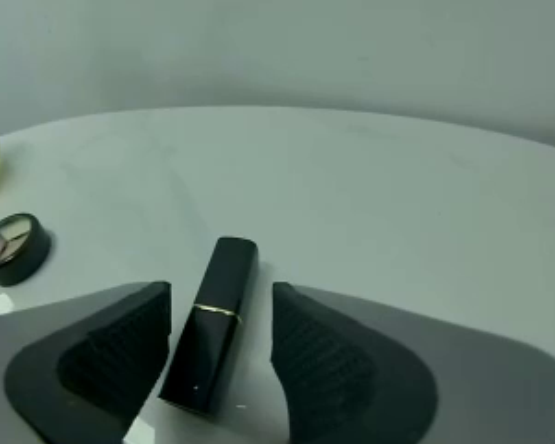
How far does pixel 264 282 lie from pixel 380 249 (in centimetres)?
6.6

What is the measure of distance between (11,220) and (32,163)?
0.411ft

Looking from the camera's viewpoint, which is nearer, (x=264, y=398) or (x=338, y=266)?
(x=264, y=398)

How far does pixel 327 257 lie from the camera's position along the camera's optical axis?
156mm

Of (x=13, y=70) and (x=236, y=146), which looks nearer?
(x=236, y=146)

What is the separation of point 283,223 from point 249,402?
0.097 meters

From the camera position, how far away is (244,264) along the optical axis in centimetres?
13.4

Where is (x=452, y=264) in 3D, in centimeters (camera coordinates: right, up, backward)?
(9.5, -2.6, -14.8)

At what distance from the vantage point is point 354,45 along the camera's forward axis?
0.223m

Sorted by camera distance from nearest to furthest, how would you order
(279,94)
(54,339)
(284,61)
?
1. (54,339)
2. (284,61)
3. (279,94)

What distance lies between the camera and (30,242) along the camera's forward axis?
0.134 m

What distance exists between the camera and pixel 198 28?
0.825 ft

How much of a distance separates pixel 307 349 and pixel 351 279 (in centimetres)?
5.9

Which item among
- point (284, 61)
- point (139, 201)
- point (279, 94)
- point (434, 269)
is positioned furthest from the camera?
point (279, 94)

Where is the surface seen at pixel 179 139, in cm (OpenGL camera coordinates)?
(-9.1, 7.6, -24.2)

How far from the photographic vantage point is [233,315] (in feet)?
0.409

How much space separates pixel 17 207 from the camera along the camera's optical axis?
0.178 meters

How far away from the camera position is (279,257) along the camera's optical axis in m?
0.156

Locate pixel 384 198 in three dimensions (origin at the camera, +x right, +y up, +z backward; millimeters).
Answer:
(70, 14, -184)

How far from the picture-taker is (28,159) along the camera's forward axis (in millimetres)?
227

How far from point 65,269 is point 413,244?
204mm

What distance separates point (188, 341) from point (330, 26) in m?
0.264

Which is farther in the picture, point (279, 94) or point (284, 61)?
point (279, 94)
